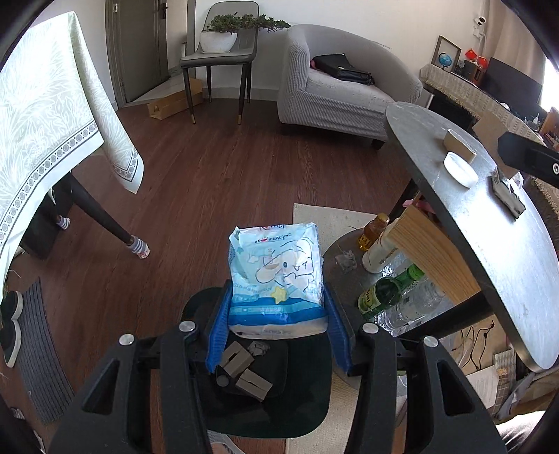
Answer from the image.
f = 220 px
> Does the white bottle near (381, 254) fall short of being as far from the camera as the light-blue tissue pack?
no
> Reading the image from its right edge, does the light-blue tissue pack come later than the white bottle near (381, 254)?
yes
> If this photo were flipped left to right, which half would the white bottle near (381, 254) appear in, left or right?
left
